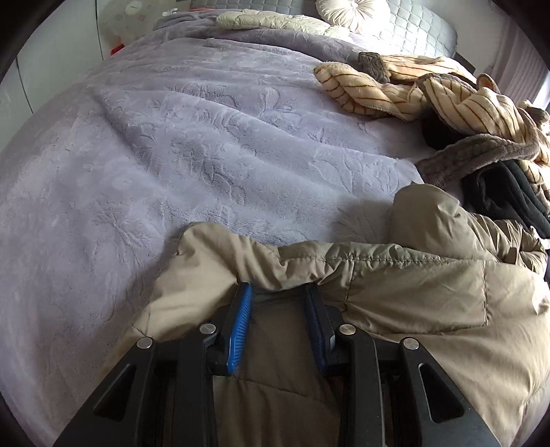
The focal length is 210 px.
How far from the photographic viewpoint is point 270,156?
0.588ft

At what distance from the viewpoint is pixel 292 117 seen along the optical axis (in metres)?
0.220

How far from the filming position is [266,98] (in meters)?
0.239

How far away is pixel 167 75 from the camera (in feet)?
0.929

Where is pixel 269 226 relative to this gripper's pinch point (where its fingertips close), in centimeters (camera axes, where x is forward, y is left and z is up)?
(1.7, 0.6, 4.0)

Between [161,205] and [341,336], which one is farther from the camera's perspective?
[161,205]

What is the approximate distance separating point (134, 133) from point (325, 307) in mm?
263

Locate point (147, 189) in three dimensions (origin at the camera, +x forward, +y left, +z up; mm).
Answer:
(156, 114, 39)

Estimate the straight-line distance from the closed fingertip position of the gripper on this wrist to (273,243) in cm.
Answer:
3.1

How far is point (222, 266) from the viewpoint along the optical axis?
0.116 m

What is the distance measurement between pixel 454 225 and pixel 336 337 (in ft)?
0.370

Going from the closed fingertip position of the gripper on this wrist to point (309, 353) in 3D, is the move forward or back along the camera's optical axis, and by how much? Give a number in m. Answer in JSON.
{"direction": "back", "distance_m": 0.031}

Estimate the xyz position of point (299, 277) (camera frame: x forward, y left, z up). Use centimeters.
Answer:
(11.3, -1.2, -2.4)

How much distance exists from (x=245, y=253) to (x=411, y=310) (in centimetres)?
10.0

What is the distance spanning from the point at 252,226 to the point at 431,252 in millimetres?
124

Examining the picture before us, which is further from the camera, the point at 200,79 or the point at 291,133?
the point at 200,79

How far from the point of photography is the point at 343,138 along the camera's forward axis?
0.690ft

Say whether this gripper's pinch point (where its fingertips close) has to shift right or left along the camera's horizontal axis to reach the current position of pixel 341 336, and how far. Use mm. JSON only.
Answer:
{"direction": "right", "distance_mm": 25}

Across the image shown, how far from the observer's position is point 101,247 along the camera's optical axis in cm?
12.9

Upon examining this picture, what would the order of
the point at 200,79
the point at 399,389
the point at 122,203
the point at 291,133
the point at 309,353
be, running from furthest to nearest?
1. the point at 200,79
2. the point at 291,133
3. the point at 122,203
4. the point at 309,353
5. the point at 399,389

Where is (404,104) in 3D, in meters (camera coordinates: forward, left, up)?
(0.221, -0.184, 0.188)

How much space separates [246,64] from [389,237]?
42.3 cm

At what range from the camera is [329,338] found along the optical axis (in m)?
0.072

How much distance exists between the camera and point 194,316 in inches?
3.81

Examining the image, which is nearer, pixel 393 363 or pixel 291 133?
pixel 393 363

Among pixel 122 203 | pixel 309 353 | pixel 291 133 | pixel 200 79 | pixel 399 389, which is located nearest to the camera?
pixel 399 389

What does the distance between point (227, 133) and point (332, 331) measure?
0.642 ft
